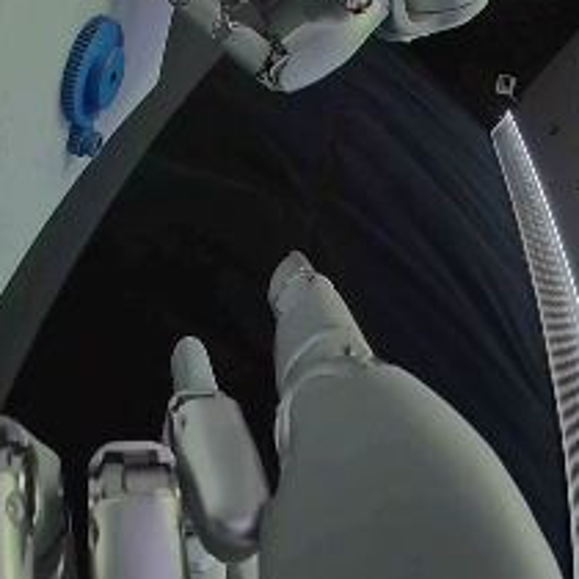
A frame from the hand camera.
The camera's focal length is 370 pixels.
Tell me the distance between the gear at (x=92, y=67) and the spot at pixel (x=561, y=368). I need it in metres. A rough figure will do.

Approximately 2.2 metres.

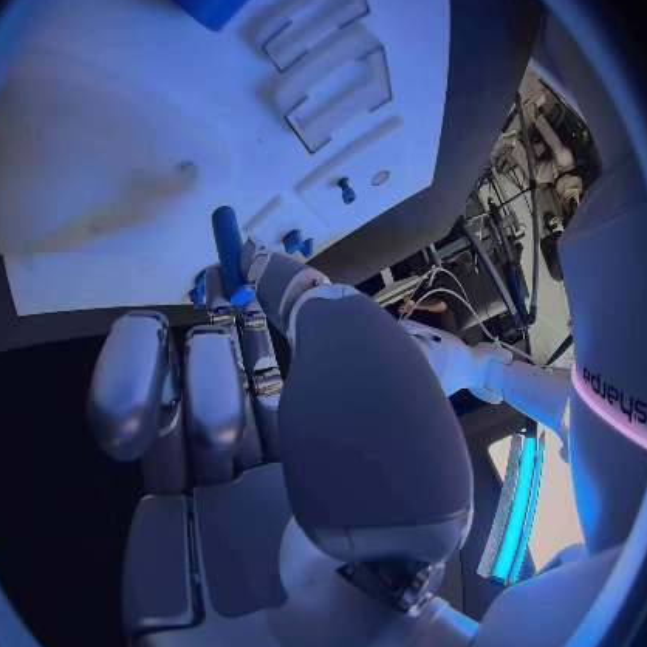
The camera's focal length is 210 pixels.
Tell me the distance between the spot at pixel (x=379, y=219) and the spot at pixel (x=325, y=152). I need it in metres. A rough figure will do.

Approximately 0.2 metres.

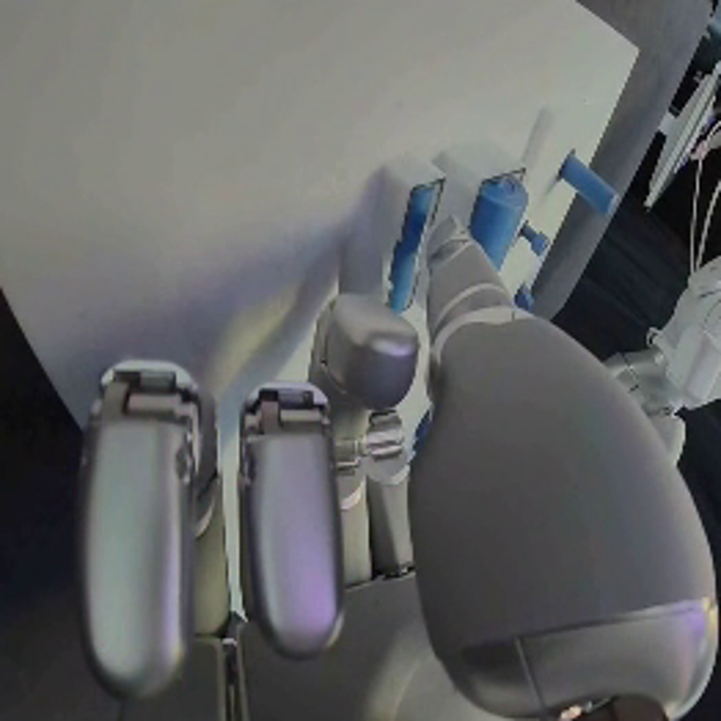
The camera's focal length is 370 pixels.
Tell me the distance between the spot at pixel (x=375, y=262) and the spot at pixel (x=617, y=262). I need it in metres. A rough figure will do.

Approximately 1.8 metres.

